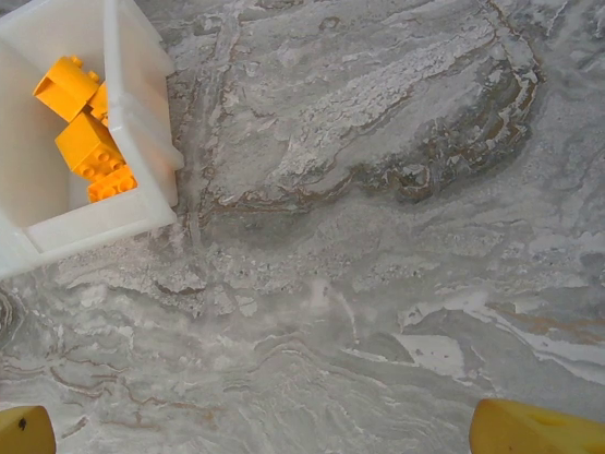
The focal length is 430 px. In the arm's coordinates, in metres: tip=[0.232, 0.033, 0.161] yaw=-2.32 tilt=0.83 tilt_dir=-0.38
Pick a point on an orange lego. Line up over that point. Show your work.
Orange lego: at (65, 87)
Going straight down, the gripper lands at: (366, 410)
Offset right in the picture ≈ -0.188 m
Offset up in the picture ≈ 0.227 m
Picture right, in the arm's axes = (cos(yaw), sin(yaw)) = (cos(-2.32), sin(-2.32)) = (-0.681, -0.732)
Picture up, in the arm's axes = (-sin(yaw), cos(yaw)) = (0.732, -0.681)
Move = offset right · picture right + offset up · picture up = -0.188 · (-0.681, -0.732) + 0.227 · (0.732, -0.681) = (0.294, -0.017) m
Goal = tip + move = (0.232, 0.033) + (0.294, -0.017) = (0.526, 0.016) m
Distance to move = √(0.294² + (-0.017)²) = 0.294 m
Lined up to begin with (within 0.02 m)? 0.294 ≥ 0.02, so no
